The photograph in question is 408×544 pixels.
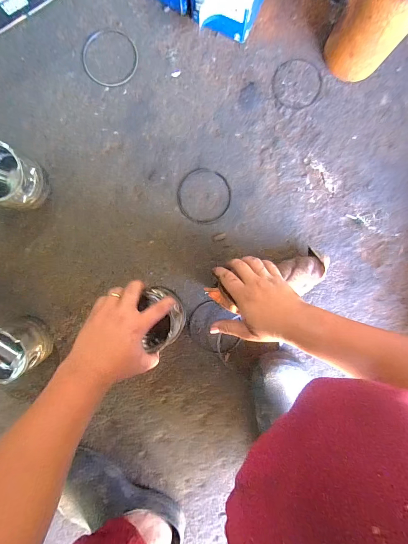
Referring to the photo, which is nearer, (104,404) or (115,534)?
(115,534)

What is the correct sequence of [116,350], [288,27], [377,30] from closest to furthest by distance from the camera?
[116,350]
[377,30]
[288,27]

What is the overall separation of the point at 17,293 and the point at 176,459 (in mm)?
438

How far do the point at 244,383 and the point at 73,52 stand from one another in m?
0.677

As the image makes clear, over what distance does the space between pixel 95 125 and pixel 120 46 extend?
0.147 meters

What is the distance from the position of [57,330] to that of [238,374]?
35.0 centimetres

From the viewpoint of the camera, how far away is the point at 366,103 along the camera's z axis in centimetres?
49.8

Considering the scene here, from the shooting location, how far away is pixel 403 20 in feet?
1.211

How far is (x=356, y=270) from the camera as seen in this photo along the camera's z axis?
1.679 ft

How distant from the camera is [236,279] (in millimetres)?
407

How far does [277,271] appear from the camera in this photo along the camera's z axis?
43.6cm

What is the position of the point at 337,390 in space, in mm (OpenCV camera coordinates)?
(102, 91, 211)

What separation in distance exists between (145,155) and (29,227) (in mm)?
254

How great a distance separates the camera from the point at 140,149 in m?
0.501

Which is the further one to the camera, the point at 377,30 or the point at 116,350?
the point at 377,30

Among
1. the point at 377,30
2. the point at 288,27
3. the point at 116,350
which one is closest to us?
the point at 116,350

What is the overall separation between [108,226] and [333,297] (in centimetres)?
43.8

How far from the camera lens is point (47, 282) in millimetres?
513

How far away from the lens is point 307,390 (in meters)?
0.218

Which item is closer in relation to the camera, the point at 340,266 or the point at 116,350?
the point at 116,350

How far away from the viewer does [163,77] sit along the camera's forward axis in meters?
0.494

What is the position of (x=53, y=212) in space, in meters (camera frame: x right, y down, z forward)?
(-0.277, -0.110, 0.506)

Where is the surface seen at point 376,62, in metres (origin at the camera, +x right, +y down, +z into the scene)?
(0.285, -0.346, 0.455)
